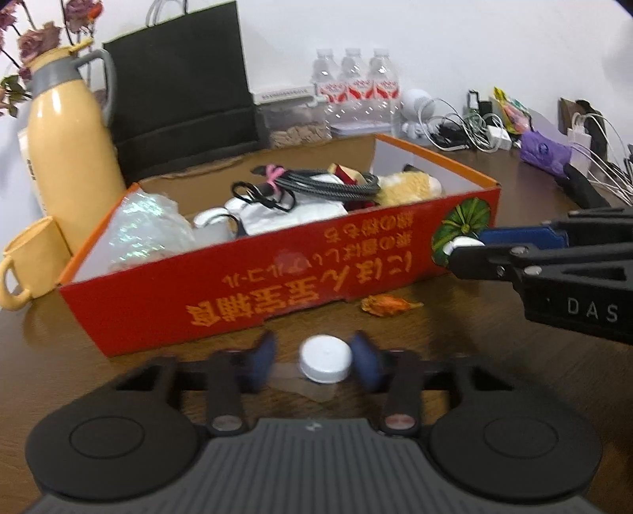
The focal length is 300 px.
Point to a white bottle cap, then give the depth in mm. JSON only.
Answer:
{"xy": [325, 358], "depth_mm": 149}

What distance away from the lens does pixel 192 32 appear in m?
0.34

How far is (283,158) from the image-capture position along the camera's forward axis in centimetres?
35.7

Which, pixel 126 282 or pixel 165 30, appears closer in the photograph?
pixel 126 282

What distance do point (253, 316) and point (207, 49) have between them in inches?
17.46

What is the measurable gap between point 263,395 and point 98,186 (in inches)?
14.47

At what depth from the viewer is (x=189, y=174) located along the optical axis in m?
0.33

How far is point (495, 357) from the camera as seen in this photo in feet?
0.50

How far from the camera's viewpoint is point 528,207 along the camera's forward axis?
31.2 cm

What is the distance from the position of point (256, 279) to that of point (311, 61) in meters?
0.55

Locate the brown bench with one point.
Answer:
(495, 356)

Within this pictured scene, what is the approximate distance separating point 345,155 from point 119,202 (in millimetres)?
285

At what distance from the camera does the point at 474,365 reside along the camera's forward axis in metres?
0.08

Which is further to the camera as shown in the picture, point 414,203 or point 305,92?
point 305,92

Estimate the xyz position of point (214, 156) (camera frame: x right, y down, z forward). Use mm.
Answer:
(-172, -184, 463)

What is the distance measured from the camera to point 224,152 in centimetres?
46.4

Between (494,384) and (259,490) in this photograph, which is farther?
(494,384)

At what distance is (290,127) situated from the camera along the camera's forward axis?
466mm

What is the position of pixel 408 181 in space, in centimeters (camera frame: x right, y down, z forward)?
(8.0, -7.1, 23.9)
